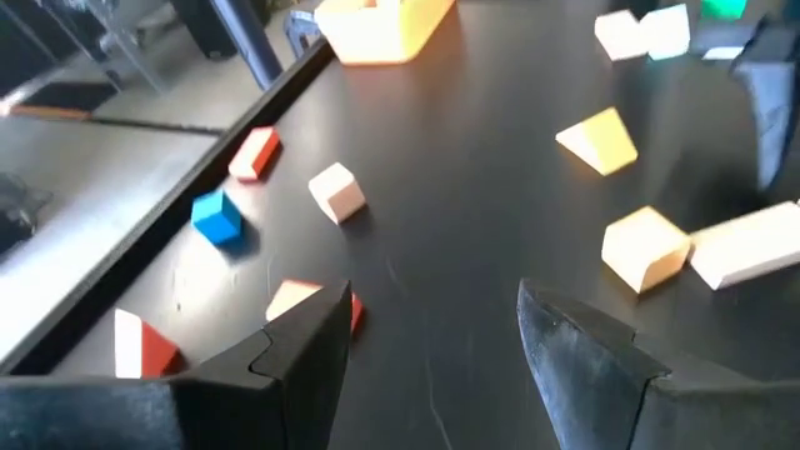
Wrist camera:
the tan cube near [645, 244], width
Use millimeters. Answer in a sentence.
To grasp the tan cube near [645, 244], the gripper must open about 42 mm.

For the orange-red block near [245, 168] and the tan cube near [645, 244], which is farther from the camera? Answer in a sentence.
Of the orange-red block near [245, 168] and the tan cube near [645, 244], the one with the larger depth is the orange-red block.

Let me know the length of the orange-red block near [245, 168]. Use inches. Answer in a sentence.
End to end, the orange-red block near [245, 168] spans about 2.6 in.

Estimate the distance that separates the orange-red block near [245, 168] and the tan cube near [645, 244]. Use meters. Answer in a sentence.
The orange-red block near [245, 168] and the tan cube near [645, 244] sit about 0.354 m from each other.

